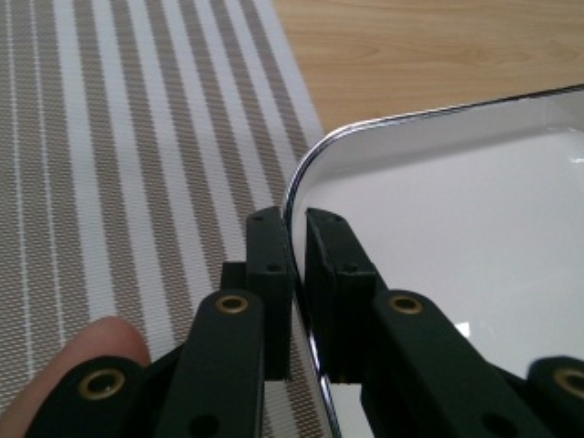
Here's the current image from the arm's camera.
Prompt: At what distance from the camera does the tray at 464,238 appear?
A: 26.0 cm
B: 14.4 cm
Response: B: 14.4 cm

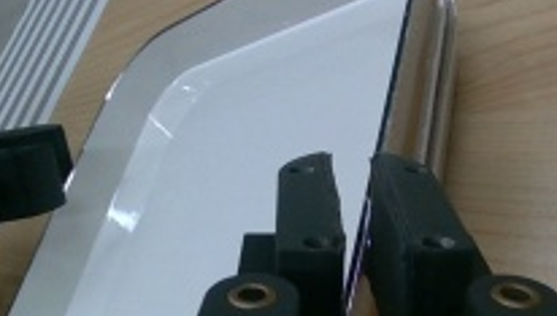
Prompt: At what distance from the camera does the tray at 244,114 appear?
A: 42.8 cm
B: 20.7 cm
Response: B: 20.7 cm

